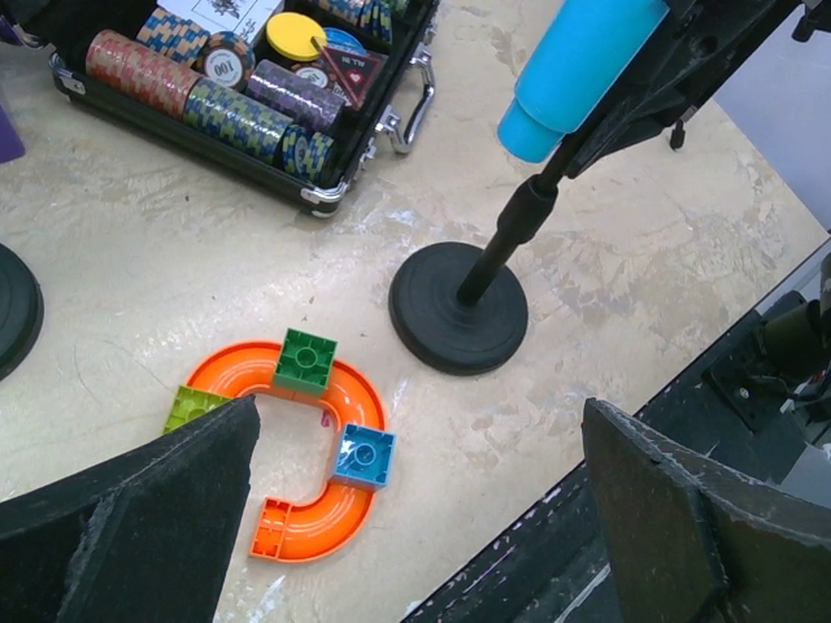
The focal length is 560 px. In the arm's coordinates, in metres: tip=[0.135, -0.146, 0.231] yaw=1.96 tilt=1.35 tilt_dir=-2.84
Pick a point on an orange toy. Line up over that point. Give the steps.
Orange toy: at (301, 532)
Where the gripper would land: (301, 521)
Gap right in the picture ≈ 0.001 m
Gap up in the picture ≈ -0.007 m
Picture right, in the arm's axes = (cos(yaw), sin(yaw)) = (cos(1.96), sin(1.96)) = (-0.379, 0.925)
Picture up, in the arm's axes = (-sin(yaw), cos(yaw)) = (-0.925, -0.379)
Move = gap right × picture right + gap up × picture up = 0.001 × (-0.379, 0.925) + (-0.007) × (-0.925, -0.379) = (0.006, 0.004) m
New position = tip + move = (0.135, -0.146) + (0.006, 0.004) = (0.141, -0.142) m
Distance to move = √(0.006² + 0.004²) = 0.007 m
Lined up to begin with (within 0.02 m)? 0.007 < 0.02, so yes
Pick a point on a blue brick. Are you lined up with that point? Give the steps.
Blue brick: at (366, 444)
Where the gripper would land: (301, 521)
Gap right in the picture ≈ 0.030 m
Gap up in the picture ≈ 0.042 m
Picture right, in the arm's axes = (cos(yaw), sin(yaw)) = (cos(1.96), sin(1.96)) = (-0.379, 0.925)
Picture up, in the arm's axes = (-sin(yaw), cos(yaw)) = (-0.925, -0.379)
Move = gap right × picture right + gap up × picture up = 0.030 × (-0.379, 0.925) + 0.042 × (-0.925, -0.379) = (-0.050, 0.012) m
New position = tip + move = (0.135, -0.146) + (-0.050, 0.012) = (0.085, -0.134) m
Distance to move = √((-0.050)² + 0.012²) = 0.051 m
Lined up (within 0.02 m)? 0.051 ≥ 0.02, so no
